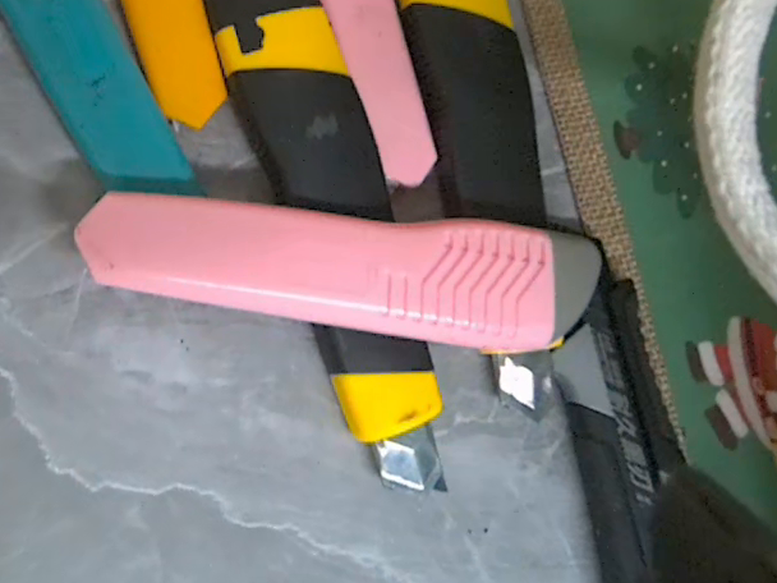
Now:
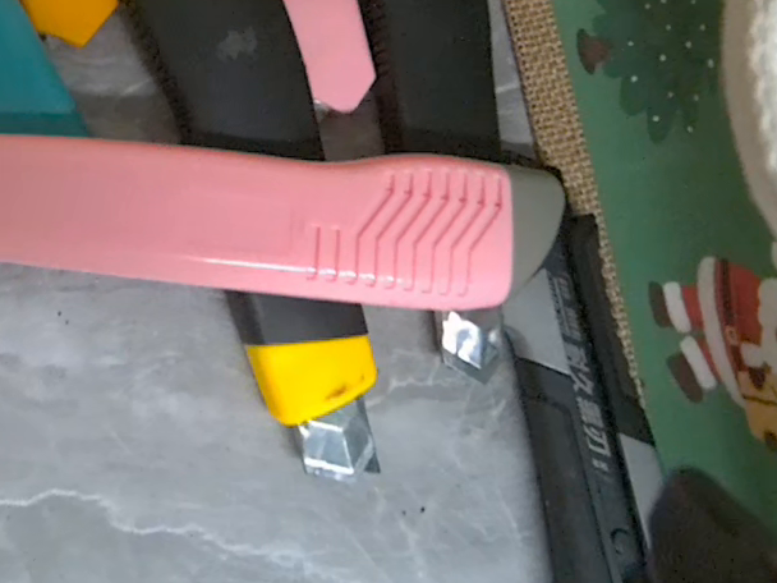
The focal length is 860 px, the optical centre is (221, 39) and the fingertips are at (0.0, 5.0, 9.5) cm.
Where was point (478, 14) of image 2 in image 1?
[524, 107]
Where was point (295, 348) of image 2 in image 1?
[372, 377]
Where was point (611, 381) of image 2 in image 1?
[651, 425]
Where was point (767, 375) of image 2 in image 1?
out of view
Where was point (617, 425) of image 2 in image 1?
[658, 463]
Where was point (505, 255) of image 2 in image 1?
[548, 305]
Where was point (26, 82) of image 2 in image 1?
[157, 155]
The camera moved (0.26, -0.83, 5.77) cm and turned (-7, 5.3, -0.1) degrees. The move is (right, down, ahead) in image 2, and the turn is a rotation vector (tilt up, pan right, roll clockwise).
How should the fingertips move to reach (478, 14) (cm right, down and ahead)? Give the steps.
Same point in image 1: (524, 107)
Lens distortion: small
With the camera's turn undone = (524, 107) rotated by (7, -5.3, 0.1) degrees = (437, 2)
Disparity in x = 437 - 478 = -41 px
Pixels from centre = 437 - 221 = 216 px
Depth = (focal length * move right - pixels from centre * move ahead) / disparity = (860 * 0.26 - 216 * 5.77) / (-41) = (223.6 - 1246.32) / (-41) = -1022.72 / (-41) = 24.9 cm
Right of the camera = (x - centre x) * depth / focal length = (478 - 221) * 24.9 / 860 = 7.4 cm
Down from the camera = (y - centre y) * depth / focal length = (14 - 39) * 24.9 / 860 = -0.7 cm
From the fingertips = (right, down, depth) - fingertips = (7.4, -0.7, 24.9) - (0.0, 5.0, 9.5) = (7.4, -5.7, 15.4) cm
Between the fingers? no
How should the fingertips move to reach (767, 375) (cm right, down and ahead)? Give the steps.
Same point in image 1: out of view, so can't triangulate
Depth ~ 21.0 cm
Right of the camera ~ 13.4 cm
Down from the camera ~ 7.7 cm
From the fingertips = (right, down, depth) - fingertips = (13.4, 7.7, 21.0) - (0.0, 5.0, 9.5) = (13.4, 2.7, 11.5) cm
Between the fingers? no
